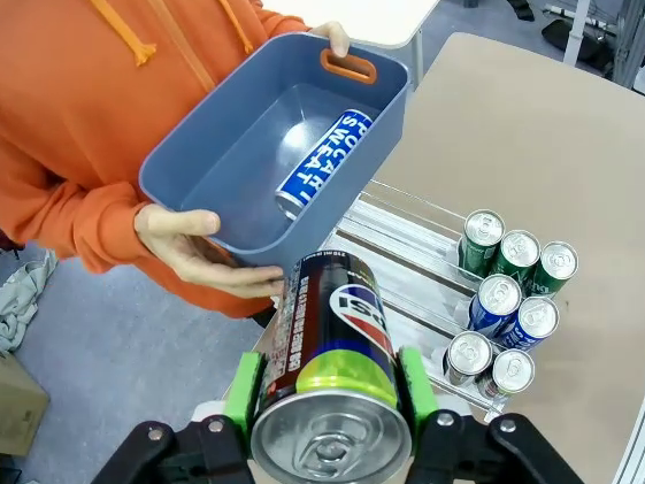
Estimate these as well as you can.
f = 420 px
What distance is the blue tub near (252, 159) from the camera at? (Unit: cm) 52.2
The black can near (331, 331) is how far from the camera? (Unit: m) 0.128
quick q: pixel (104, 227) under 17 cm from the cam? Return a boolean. False
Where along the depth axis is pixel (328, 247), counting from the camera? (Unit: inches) 26.6
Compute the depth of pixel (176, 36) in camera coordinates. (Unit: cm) 42.5
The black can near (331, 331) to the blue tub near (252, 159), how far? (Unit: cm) 42.6
